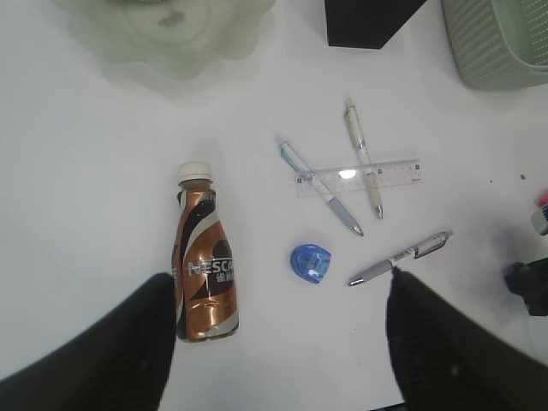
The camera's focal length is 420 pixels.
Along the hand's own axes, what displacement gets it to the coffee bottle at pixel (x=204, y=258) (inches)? 2.6 inches to the left, then 4.7 inches down, then 9.0 inches forward
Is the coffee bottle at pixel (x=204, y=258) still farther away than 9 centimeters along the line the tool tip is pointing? Yes
